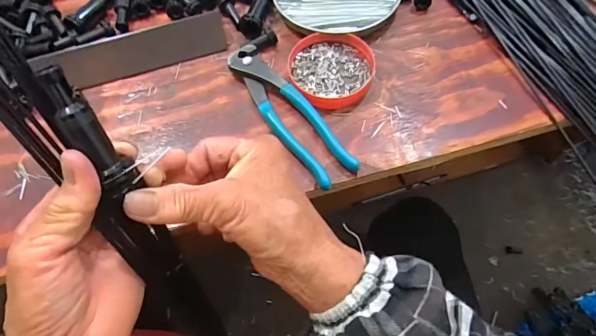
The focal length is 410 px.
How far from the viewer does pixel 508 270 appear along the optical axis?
41.50 inches

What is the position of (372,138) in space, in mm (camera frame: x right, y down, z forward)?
(66, -26, 363)

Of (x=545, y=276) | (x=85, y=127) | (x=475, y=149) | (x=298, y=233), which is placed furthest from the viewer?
(x=545, y=276)

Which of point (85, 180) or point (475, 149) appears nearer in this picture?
point (85, 180)

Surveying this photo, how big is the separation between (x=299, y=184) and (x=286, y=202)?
0.344 ft

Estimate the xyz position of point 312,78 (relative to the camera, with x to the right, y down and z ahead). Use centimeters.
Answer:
(1.4, -8.5, 38.9)

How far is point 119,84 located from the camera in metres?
0.403

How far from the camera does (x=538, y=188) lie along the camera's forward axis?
1119 millimetres

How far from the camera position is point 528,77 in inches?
15.12

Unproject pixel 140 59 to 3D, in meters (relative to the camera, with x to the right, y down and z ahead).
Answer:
(-0.159, -0.109, 0.411)

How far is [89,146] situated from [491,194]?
112.2cm

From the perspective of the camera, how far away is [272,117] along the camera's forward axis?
1.196 feet

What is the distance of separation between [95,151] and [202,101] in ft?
0.601

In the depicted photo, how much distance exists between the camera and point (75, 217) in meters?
0.210

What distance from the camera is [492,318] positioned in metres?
1.002

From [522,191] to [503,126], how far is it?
2.917 ft

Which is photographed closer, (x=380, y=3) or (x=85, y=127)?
(x=85, y=127)

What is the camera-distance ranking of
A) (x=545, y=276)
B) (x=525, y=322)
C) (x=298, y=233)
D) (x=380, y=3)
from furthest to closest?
(x=545, y=276) > (x=525, y=322) > (x=380, y=3) > (x=298, y=233)

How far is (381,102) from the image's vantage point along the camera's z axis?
379 millimetres

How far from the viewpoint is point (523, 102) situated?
37.3 cm

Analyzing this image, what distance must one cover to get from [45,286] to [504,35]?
1.408ft

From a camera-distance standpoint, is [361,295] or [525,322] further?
[525,322]

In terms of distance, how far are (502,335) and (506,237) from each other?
91.4 cm
